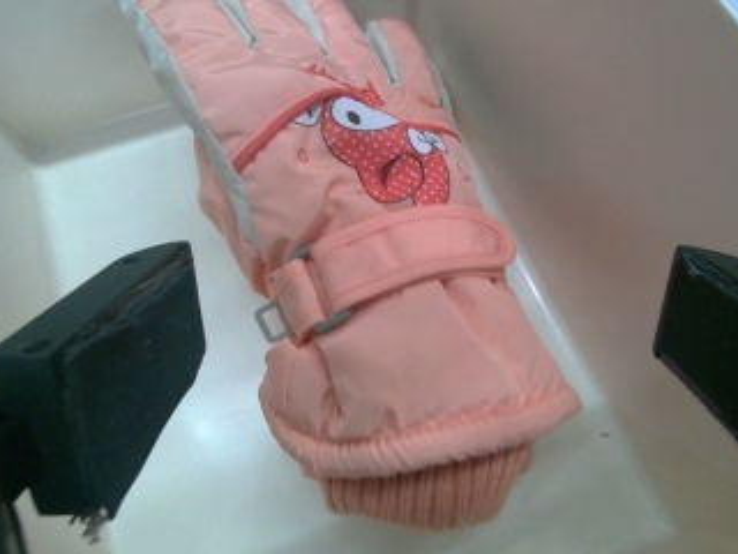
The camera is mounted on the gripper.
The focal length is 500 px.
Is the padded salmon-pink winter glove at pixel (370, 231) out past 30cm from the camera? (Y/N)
N
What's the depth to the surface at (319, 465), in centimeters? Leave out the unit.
13.6
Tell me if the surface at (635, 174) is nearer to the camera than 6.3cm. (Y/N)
N
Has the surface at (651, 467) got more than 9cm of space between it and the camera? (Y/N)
Y
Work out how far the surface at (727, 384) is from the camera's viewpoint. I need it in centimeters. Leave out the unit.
7.4
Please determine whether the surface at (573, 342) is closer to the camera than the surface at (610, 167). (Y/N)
N
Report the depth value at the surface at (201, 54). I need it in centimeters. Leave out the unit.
16.3
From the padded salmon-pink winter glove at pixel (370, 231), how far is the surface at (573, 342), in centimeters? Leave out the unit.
12.5
